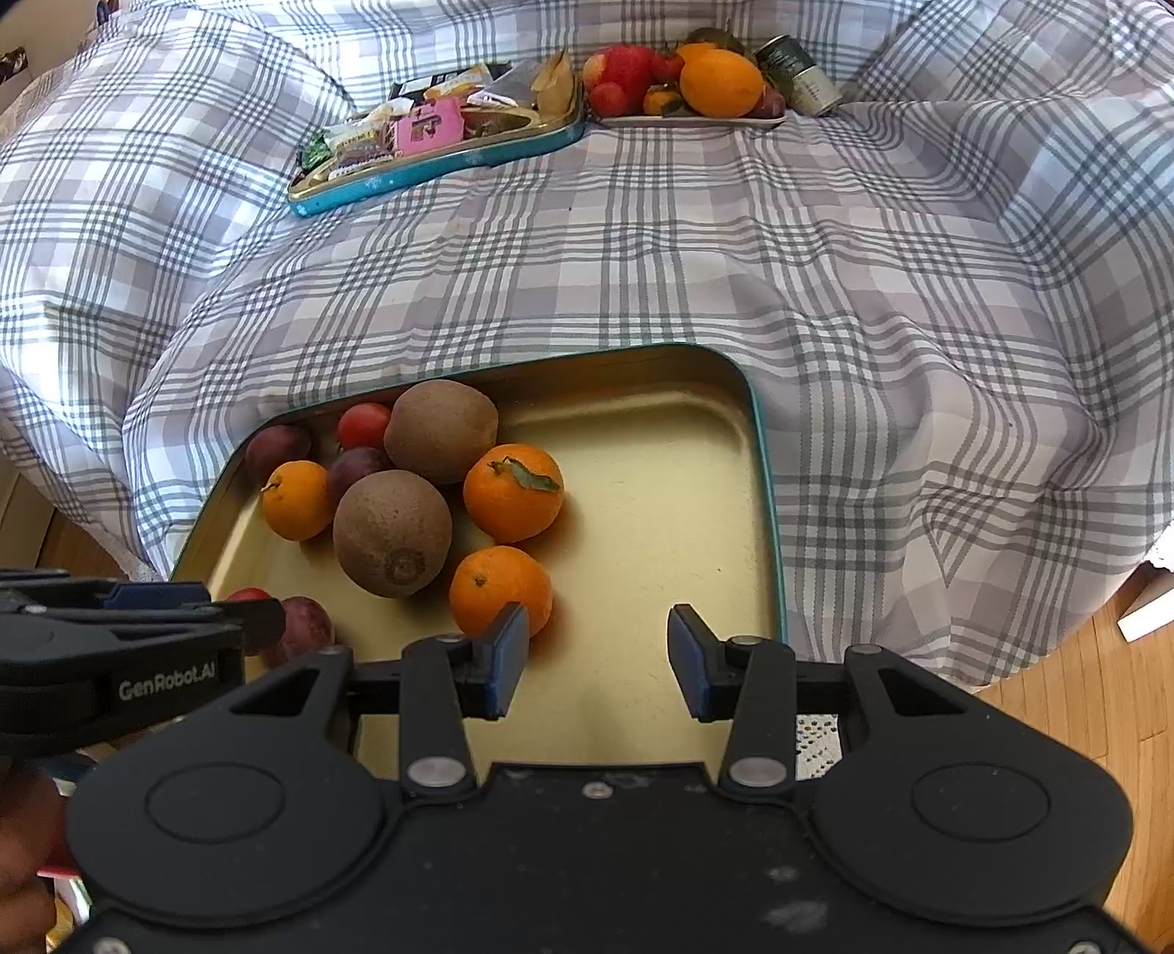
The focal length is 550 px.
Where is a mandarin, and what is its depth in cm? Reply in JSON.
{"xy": [500, 588], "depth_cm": 19.7}
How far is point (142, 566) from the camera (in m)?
0.46
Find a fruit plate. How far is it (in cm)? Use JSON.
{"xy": [690, 118], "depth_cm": 41.7}
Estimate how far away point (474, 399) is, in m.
0.25
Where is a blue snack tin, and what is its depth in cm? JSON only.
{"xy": [441, 158], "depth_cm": 41.4}
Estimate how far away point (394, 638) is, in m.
0.23
